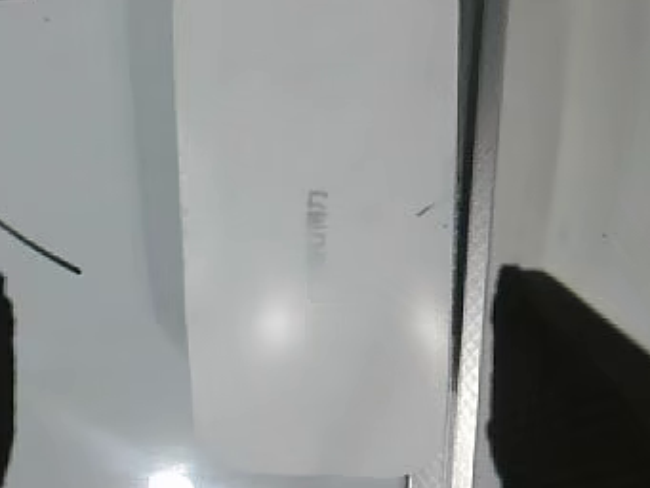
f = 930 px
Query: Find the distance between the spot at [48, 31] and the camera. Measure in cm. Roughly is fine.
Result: The depth is 23 centimeters.
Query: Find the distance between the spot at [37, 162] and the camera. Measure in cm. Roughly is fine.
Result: The depth is 24 centimeters.
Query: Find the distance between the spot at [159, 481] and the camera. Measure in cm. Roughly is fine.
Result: The depth is 27 centimeters.
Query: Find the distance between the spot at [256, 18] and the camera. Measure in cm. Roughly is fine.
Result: The depth is 20 centimeters.
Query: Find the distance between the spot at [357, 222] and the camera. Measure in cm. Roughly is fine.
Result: The depth is 22 centimeters.
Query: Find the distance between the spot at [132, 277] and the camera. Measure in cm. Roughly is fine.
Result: The depth is 25 centimeters.
